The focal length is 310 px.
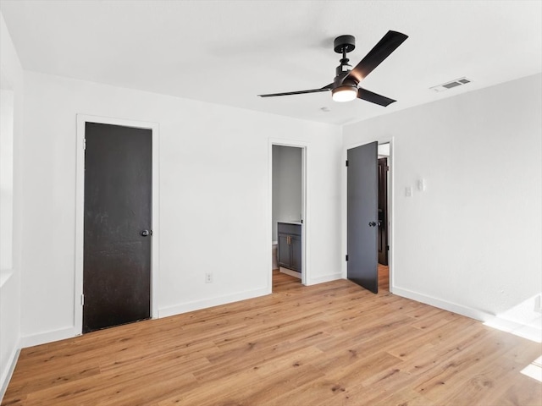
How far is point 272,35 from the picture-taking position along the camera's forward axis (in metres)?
2.21

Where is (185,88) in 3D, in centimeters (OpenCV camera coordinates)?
(-89, -119, 322)

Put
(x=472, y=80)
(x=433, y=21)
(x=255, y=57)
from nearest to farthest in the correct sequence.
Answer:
(x=433, y=21)
(x=255, y=57)
(x=472, y=80)

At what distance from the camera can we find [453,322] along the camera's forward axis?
3.18 metres

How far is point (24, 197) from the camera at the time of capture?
8.89ft

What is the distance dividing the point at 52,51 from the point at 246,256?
2.80 meters

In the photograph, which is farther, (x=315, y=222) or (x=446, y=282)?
(x=315, y=222)

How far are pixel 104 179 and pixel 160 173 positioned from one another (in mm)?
541

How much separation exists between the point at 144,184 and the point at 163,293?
1.18 m

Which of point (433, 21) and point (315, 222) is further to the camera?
point (315, 222)

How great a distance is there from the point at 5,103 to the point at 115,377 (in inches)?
86.2

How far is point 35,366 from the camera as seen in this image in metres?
2.38

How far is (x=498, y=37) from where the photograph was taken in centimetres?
224

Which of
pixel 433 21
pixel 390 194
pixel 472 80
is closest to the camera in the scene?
pixel 433 21

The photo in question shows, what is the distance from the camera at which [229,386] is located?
6.92ft

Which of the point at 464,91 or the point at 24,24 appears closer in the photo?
the point at 24,24

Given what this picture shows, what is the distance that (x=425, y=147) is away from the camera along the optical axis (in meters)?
3.78

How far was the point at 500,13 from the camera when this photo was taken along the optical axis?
76.8 inches

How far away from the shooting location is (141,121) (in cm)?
326

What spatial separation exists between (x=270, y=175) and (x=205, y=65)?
5.83 ft

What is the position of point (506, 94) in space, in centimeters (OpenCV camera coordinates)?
(232, -107, 307)

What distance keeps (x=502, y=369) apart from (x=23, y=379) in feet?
11.4

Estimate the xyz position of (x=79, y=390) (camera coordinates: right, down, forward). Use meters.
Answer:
(-1.28, 1.26, 2.08)
